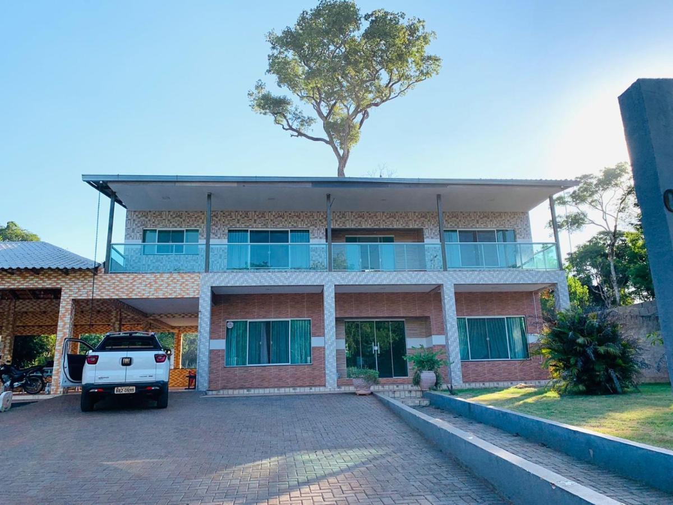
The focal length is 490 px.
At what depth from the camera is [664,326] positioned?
2.88 m

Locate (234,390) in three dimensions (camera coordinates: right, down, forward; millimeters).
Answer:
(-3117, 4216, 14875)

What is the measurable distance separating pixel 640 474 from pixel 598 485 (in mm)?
406

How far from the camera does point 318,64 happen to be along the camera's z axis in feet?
74.3

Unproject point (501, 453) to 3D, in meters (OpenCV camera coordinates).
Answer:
(1.52, 1.85, 4.48)

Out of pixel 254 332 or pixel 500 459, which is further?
pixel 254 332

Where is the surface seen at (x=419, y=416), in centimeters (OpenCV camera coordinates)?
(126, 248, 735)

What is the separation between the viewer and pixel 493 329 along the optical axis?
16.5 m

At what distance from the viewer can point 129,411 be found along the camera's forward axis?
10.1m

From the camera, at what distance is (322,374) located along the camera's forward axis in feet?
50.4

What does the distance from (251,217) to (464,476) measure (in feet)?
43.3

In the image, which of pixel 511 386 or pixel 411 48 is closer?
pixel 511 386

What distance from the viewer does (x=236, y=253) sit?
48.8 ft

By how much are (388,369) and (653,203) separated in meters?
14.0

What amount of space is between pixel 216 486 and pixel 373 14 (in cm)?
2222

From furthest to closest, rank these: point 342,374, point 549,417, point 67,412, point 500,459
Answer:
1. point 342,374
2. point 67,412
3. point 549,417
4. point 500,459

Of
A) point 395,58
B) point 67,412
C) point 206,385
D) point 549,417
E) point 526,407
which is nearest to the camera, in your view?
point 549,417

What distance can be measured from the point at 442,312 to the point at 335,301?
3.53m

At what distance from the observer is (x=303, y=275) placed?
14609 millimetres

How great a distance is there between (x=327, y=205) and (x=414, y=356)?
18.1 feet

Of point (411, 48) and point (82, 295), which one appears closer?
point (82, 295)

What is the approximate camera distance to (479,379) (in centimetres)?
1580

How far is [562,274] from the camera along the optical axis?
15273mm
